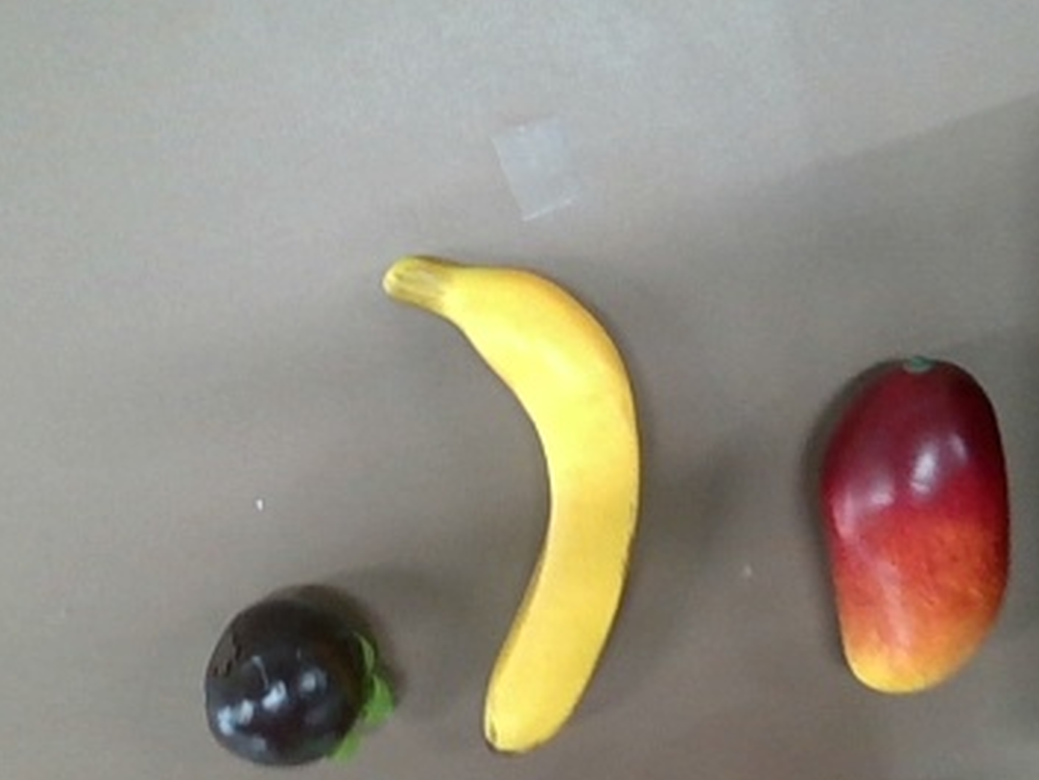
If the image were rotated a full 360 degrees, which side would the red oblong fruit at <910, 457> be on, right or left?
right
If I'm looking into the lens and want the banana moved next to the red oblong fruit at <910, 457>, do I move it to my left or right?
left
